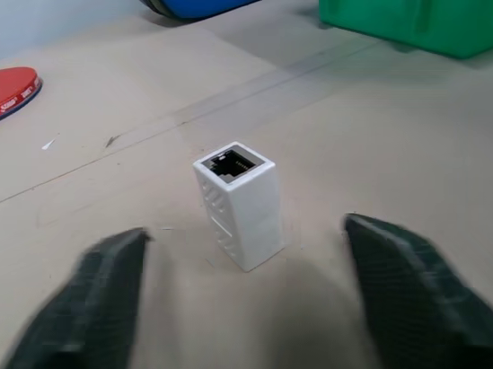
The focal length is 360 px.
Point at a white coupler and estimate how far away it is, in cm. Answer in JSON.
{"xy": [237, 202], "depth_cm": 9.4}
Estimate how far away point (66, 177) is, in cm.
17.7
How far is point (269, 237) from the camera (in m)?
0.106
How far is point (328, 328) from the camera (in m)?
0.088
